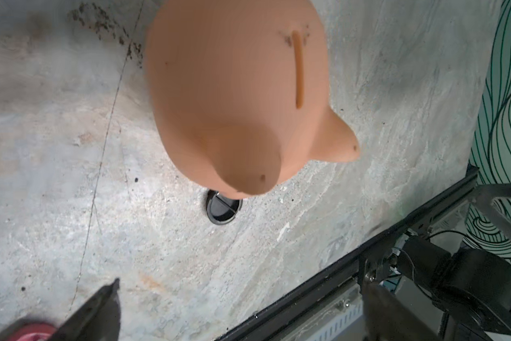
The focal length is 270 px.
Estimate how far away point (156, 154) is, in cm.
19.9
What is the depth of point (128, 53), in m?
0.17
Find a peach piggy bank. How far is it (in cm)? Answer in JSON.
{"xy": [236, 62], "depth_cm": 11.5}
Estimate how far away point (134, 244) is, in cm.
20.5
